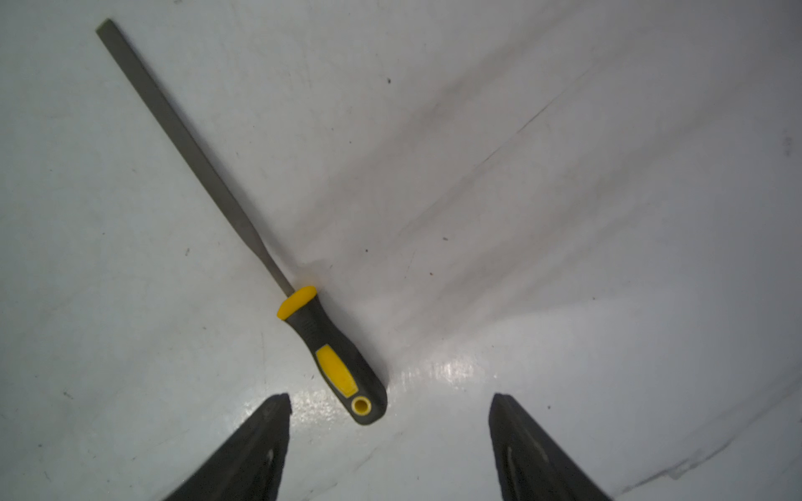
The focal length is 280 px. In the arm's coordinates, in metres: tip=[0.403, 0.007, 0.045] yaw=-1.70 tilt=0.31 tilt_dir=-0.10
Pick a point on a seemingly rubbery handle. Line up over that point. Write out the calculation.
Seemingly rubbery handle: at (352, 380)
Going straight down, the gripper lands at: (394, 361)
Error right in the picture ≈ -0.016 m
Error up in the picture ≈ 0.001 m
Picture right, in the arm's axes = (cos(yaw), sin(yaw)) = (cos(-1.70), sin(-1.70)) = (-0.129, -0.992)
Picture up, in the arm's axes = (-sin(yaw), cos(yaw)) = (0.992, -0.129)
Move = error right × picture right + error up × picture up = -0.016 × (-0.129, -0.992) + 0.001 × (0.992, -0.129) = (0.003, 0.016) m
New position = tip + move = (0.403, 0.007) + (0.003, 0.016) = (0.406, 0.023) m
Length of the move = √(0.003² + 0.016²) = 0.016 m
Lined up to begin with (within 0.02 m)? 0.016 < 0.02, so yes
